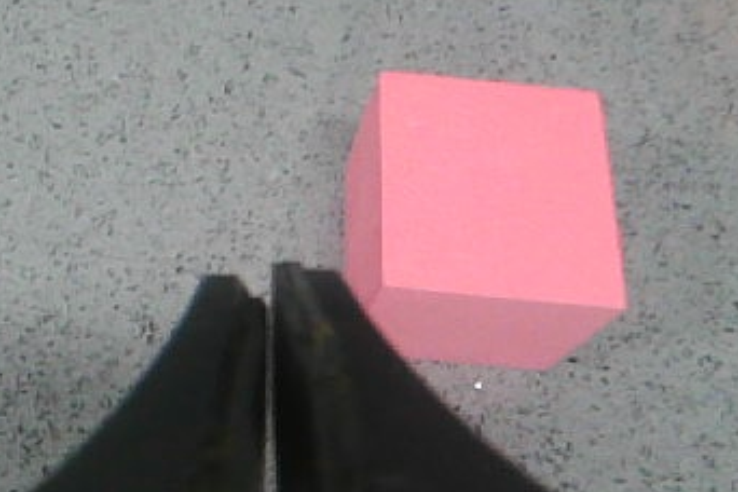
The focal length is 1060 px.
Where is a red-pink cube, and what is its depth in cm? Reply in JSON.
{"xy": [484, 234], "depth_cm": 26.1}
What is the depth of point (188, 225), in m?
0.319
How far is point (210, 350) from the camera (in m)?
0.094
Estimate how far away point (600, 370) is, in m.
0.310
